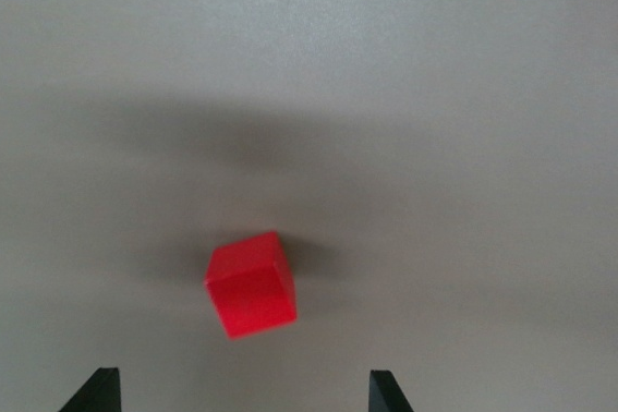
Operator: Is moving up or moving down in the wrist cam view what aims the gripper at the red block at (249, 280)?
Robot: up
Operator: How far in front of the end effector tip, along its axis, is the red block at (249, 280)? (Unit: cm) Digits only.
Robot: 10.7
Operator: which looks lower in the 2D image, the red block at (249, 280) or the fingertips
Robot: the fingertips
